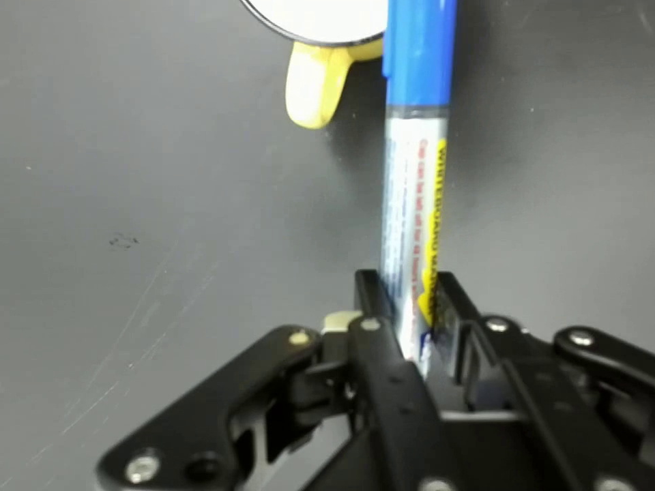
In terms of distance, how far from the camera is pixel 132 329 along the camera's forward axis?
1.096ft

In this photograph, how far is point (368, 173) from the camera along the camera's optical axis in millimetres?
287

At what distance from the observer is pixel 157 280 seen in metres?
0.323

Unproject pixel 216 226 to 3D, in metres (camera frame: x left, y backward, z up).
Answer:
(0.068, -0.308, 0.012)

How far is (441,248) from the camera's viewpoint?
29.1 cm

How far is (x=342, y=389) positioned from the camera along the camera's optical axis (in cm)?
12.2

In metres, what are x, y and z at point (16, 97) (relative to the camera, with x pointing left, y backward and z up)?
(0.193, -0.307, 0.092)

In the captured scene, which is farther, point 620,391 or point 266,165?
point 266,165

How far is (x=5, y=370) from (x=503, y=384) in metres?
0.376

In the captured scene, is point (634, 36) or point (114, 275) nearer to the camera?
point (634, 36)

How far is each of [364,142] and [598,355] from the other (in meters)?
0.192

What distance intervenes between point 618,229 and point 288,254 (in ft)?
0.606

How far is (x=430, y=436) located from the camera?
8.1 cm

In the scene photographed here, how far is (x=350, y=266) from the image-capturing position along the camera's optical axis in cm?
30.1

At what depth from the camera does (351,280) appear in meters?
0.303

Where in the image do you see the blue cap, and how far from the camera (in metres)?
[421,54], 0.138 metres

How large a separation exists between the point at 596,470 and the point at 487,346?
1.85 inches

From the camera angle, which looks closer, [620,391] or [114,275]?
[620,391]
